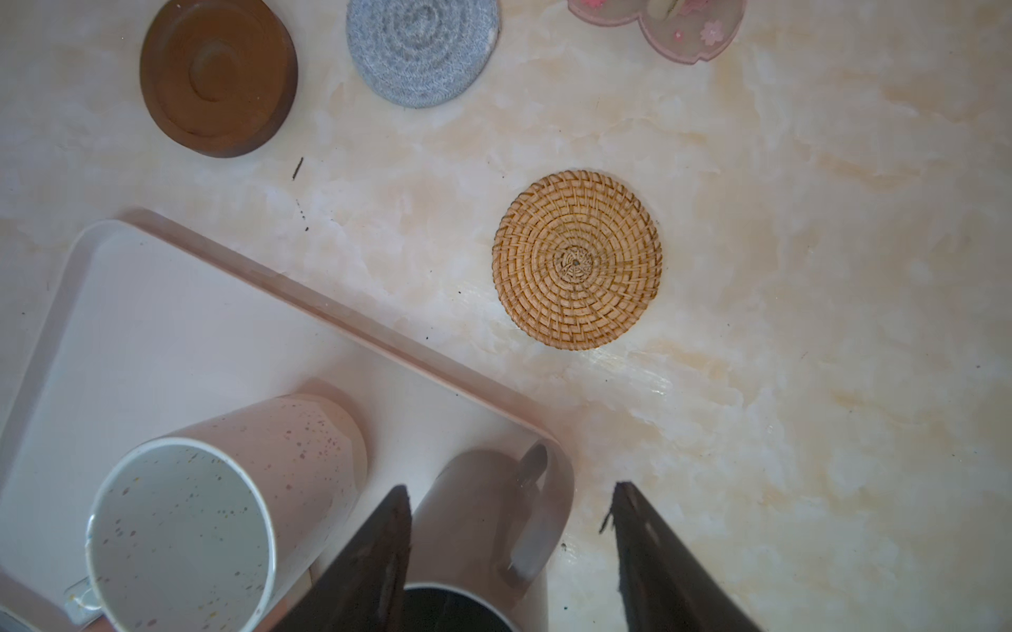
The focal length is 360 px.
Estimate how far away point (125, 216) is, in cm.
26.0
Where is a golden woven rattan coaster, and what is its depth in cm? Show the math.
Location: (577, 244)
Endpoints: (523, 329), (628, 190)
Apparent span = √((628 - 523)² + (329 - 190)²) = 174 px
Real span ≈ 10.6 cm
Depth = focal length × real span / apparent span = 360 × 10.6 / 174 = 21.9 cm
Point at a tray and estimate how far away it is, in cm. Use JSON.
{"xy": [170, 341], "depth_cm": 25.3}
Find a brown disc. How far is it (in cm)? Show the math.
Location: (219, 69)
Endpoints: (140, 78), (297, 78)
Apparent span = 297 - 140 = 157 px
Real span ≈ 11.2 cm
Depth = focal length × real span / apparent span = 360 × 11.2 / 157 = 25.7 cm
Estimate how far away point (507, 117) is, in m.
0.24
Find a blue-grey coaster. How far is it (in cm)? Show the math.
Location: (419, 45)
Endpoints: (350, 53), (490, 53)
Apparent span = 490 - 350 = 140 px
Real span ≈ 9.6 cm
Depth = focal length × real span / apparent span = 360 × 9.6 / 140 = 24.7 cm
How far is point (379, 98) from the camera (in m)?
0.25
